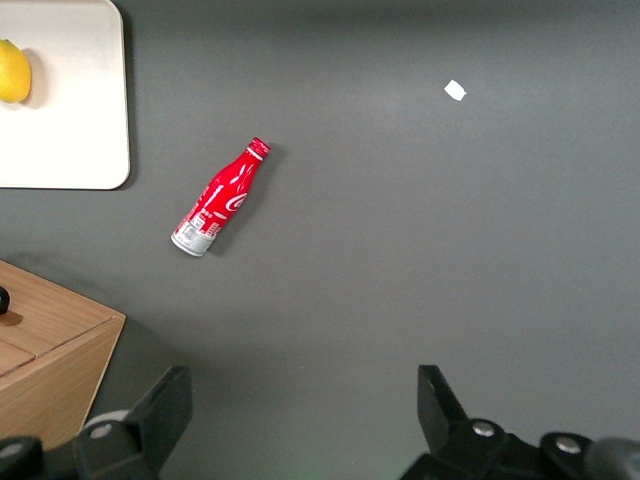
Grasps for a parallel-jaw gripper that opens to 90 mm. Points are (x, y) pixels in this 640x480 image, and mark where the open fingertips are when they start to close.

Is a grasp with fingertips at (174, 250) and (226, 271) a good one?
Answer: No

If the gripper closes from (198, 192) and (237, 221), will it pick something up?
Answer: Yes

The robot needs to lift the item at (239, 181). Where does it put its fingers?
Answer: [[206, 180], [246, 211]]

